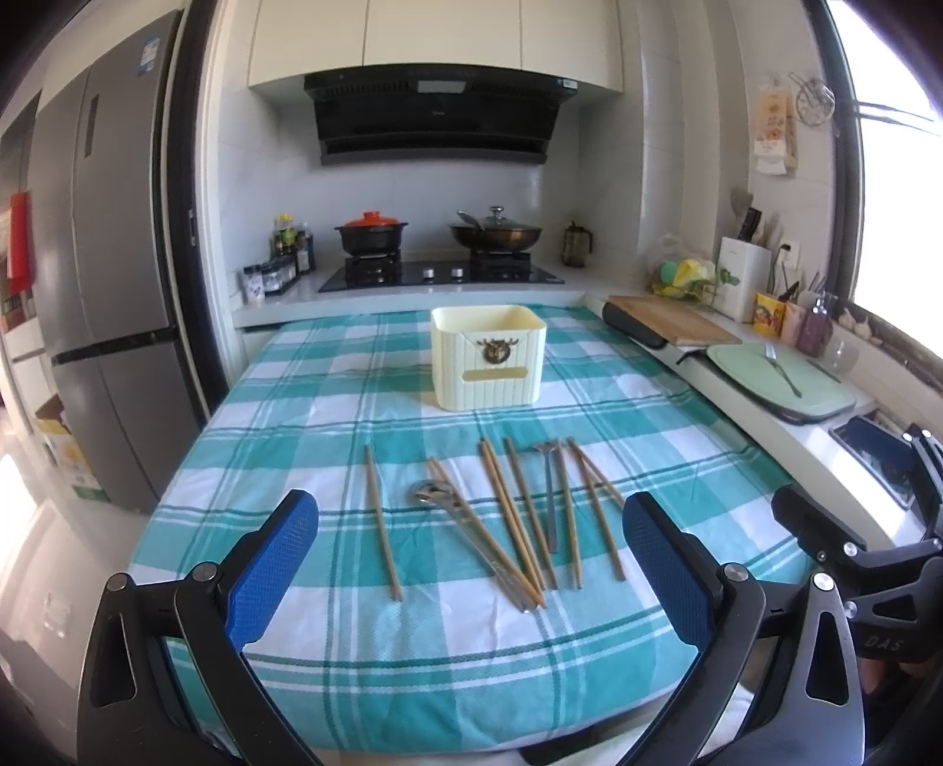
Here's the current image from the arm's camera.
Query: If I'm looking through this camera, how far away is the cream utensil holder at (486, 349)? Tell me briefly.
Result: I'd estimate 19.8 inches.
Query: Compared to 5 inches, is the cream utensil holder at (486, 349) wider?
Result: yep
